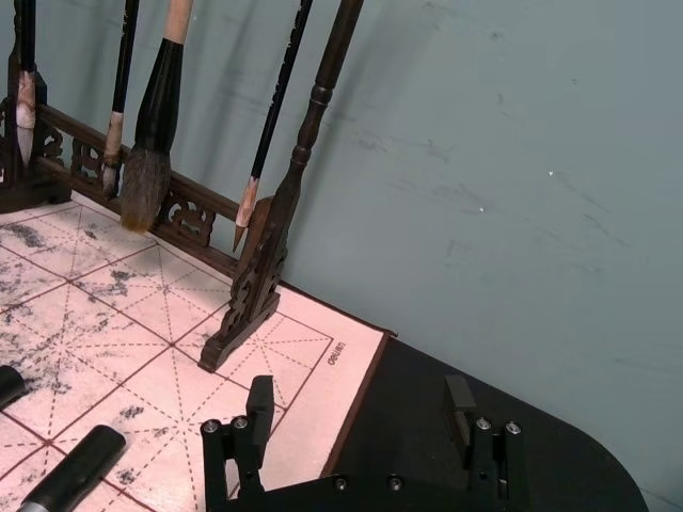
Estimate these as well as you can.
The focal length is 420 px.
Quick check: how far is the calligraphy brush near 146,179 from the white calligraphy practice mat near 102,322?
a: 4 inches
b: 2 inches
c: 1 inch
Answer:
a
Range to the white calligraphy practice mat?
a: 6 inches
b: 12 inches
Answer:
b
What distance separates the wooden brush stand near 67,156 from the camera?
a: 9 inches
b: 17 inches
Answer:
b
